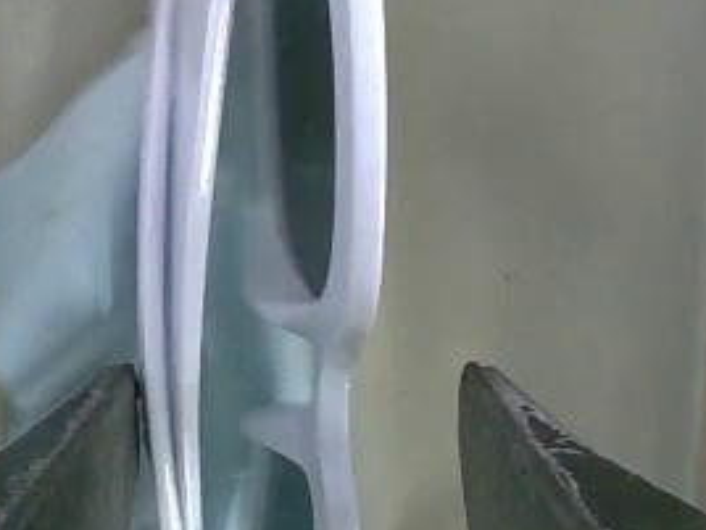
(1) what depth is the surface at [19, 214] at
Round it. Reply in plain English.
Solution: I'd estimate 13 centimetres.
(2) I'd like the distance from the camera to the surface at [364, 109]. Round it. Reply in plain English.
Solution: About 11 centimetres.
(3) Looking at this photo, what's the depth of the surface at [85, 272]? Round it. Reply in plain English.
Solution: About 13 centimetres from the camera.
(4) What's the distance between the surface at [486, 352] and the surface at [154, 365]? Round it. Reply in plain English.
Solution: It comes to 6 centimetres.
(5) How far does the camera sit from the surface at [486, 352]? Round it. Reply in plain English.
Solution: The surface at [486, 352] sits about 16 centimetres away.
